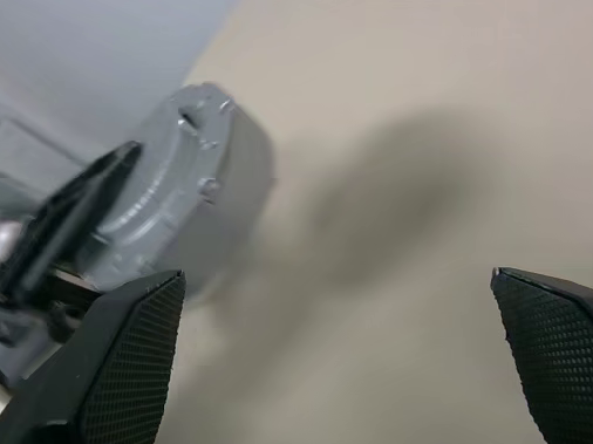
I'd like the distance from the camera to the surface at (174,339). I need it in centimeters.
9.3 cm
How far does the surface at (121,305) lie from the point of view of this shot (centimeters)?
7.5 cm
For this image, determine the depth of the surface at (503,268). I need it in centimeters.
9.9 cm
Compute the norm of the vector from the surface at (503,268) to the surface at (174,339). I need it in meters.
0.070 m
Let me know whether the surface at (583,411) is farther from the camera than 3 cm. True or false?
true
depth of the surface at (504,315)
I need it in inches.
3.8 in
